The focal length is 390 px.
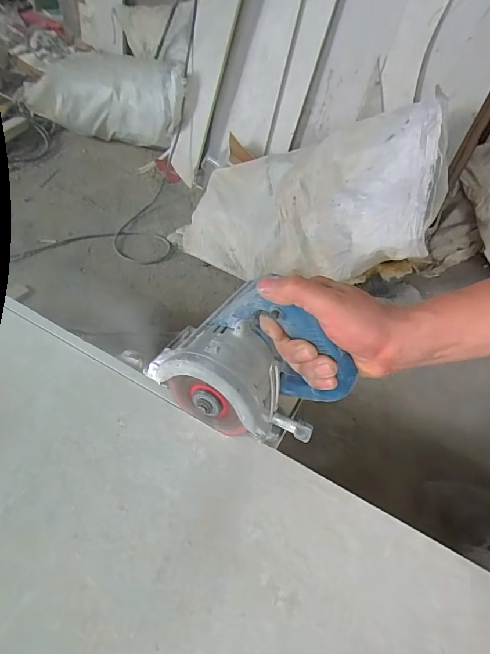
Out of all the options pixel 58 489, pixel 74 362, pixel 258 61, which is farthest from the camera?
pixel 258 61

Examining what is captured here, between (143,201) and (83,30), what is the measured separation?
1.349m

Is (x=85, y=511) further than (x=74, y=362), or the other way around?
(x=74, y=362)

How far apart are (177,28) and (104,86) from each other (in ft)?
1.361

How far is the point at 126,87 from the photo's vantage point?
46.71 inches

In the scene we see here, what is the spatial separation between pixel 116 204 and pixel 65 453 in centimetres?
92.7

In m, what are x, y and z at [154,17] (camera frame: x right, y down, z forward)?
(-0.317, -1.085, 1.365)

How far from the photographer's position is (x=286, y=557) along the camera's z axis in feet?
1.179

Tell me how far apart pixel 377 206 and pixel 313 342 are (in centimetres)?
53.5

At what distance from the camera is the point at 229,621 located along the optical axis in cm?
32.2

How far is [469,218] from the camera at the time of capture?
1.052m

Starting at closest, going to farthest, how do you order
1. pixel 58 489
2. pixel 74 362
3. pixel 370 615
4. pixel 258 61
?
pixel 370 615
pixel 58 489
pixel 74 362
pixel 258 61

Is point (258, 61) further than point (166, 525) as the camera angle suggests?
Yes

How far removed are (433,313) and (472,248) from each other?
3.118ft

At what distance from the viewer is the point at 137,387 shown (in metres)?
0.459

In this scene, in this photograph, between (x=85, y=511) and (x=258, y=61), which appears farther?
(x=258, y=61)

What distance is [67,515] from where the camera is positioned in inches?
14.10

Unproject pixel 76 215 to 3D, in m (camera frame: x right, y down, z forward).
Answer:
(-0.475, -0.314, 1.098)

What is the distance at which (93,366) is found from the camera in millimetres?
471

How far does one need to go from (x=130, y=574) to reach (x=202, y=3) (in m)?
1.264

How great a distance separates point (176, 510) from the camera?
1.226 feet

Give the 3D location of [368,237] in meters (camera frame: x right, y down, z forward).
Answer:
(0.252, -0.182, 0.793)

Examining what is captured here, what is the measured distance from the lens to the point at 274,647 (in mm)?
315
